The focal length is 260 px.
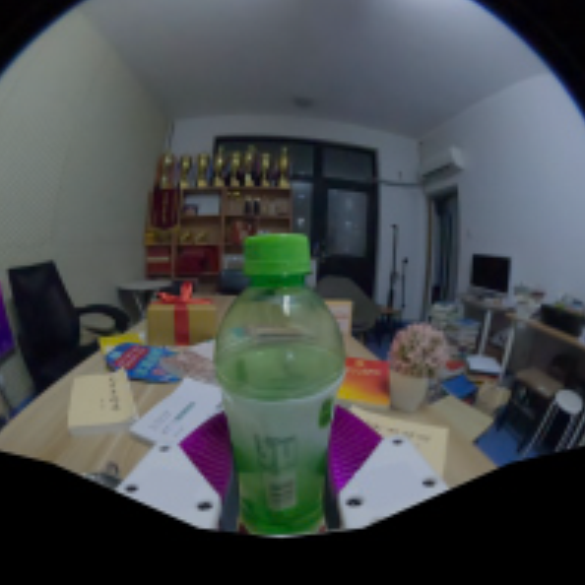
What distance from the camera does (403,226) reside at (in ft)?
11.187

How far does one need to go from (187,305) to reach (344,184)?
10.309 feet

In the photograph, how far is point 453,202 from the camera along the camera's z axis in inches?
111.50

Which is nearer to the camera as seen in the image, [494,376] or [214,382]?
[214,382]

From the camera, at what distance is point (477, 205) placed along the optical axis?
7.090ft

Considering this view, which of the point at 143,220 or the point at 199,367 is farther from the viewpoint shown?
the point at 143,220

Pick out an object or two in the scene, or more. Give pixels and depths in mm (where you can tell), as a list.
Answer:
- clear bottle (279,388)
- green cap (279,261): 90 mm
- cluttered table (128,403): 332 mm

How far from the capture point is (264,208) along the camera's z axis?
295.5 cm

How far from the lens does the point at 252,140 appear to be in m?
3.001

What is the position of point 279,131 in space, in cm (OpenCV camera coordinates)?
(-15.7, -217.6, 298.6)

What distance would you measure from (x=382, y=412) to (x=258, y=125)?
141.41 inches

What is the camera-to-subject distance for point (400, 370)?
16.13 inches

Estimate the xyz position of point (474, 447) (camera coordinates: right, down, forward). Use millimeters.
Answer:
(298, 244, 272)

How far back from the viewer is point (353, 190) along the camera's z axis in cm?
327.0

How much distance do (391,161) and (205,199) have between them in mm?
2656

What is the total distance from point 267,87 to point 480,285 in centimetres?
319.5

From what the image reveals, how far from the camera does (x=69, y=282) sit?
1.392 meters

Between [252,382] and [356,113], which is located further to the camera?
[356,113]
